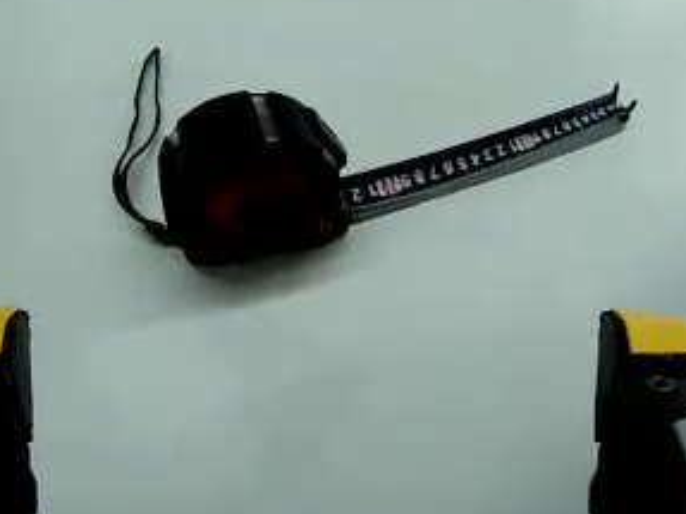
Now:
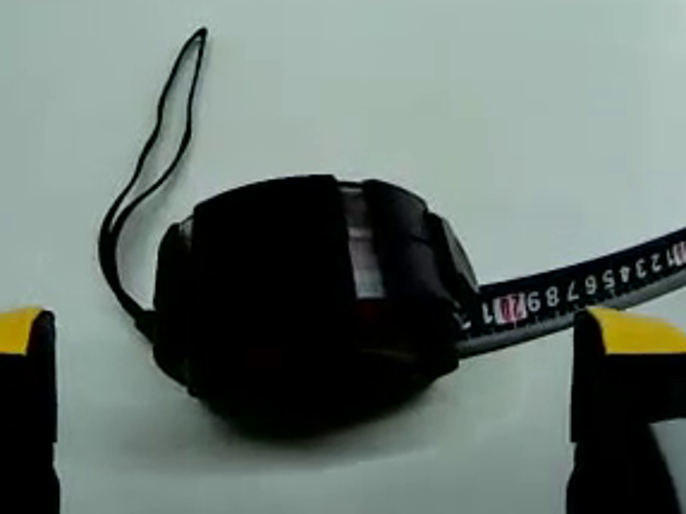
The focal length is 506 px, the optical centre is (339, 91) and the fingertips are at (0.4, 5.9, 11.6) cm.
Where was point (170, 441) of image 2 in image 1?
[175, 301]
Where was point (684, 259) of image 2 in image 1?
[526, 146]
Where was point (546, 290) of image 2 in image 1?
[413, 173]
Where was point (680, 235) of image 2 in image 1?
[519, 130]
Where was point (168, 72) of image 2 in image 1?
[136, 83]
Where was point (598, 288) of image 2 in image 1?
[454, 169]
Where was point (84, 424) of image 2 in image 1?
[115, 304]
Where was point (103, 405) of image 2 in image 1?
[127, 289]
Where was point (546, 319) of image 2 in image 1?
[416, 191]
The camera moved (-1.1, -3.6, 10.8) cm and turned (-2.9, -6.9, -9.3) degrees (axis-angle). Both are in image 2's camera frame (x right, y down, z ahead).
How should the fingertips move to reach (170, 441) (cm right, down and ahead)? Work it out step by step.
In image 1: (175, 301)
Lens distortion: too large to triangulate
Depth by eye ≈ 13.0 cm
Right of the camera ≈ -5.5 cm
Down from the camera ≈ 11.4 cm
From the fingertips = (right, down, depth) - fingertips = (-5.5, 11.4, 13.0) - (0.4, 5.9, 11.6) = (-5.9, 5.5, 1.4) cm
Between the fingers? no
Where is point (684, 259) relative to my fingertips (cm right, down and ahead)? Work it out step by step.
In image 1: (526, 146)
Lens distortion: too large to triangulate
Depth by eye ≈ 18.4 cm
Right of the camera ≈ 16.0 cm
Down from the camera ≈ 7.7 cm
From the fingertips = (right, down, depth) - fingertips = (16.0, 7.7, 18.4) - (0.4, 5.9, 11.6) = (15.6, 1.8, 6.8) cm
Between the fingers? no
